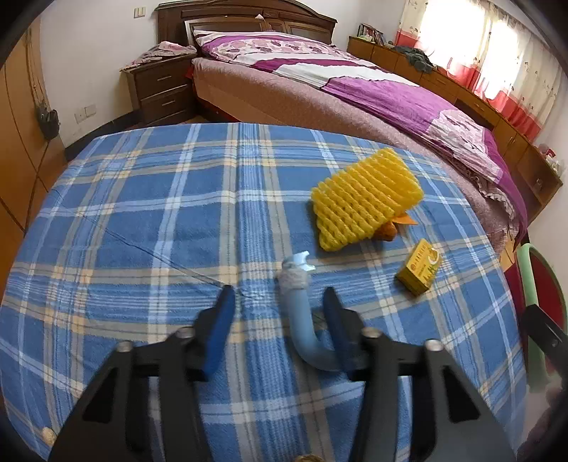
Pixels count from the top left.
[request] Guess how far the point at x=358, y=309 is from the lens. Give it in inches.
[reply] 5.1 inches
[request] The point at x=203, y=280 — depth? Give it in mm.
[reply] 129 millimetres
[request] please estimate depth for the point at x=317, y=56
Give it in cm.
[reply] 119.7 centimetres
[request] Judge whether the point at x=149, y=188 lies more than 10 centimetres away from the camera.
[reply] yep
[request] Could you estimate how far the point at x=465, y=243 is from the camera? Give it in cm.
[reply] 18.4 centimetres
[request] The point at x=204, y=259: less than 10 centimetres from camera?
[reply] nope
